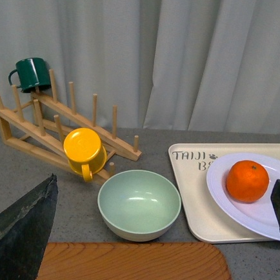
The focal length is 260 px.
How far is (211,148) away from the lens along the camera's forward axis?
659mm

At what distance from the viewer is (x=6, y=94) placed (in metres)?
0.667

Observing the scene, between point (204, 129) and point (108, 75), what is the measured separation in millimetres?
306

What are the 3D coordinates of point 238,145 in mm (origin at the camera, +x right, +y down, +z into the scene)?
(256, 14, 671)

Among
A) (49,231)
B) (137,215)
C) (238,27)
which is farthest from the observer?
(238,27)

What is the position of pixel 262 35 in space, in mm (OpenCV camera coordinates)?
(282, -241, 588)

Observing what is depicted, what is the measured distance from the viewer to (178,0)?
536 millimetres

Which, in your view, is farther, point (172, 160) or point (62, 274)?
point (172, 160)

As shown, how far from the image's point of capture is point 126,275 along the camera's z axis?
0.359 metres

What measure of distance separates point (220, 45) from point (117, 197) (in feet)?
1.332

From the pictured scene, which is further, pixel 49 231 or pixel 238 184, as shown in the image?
pixel 238 184

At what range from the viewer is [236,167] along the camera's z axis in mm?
490

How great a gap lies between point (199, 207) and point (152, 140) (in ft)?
0.794

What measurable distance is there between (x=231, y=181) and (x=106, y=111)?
14.28 inches

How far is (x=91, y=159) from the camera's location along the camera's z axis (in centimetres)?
45.3

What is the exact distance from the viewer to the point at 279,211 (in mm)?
94

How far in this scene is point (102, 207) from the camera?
41.1cm
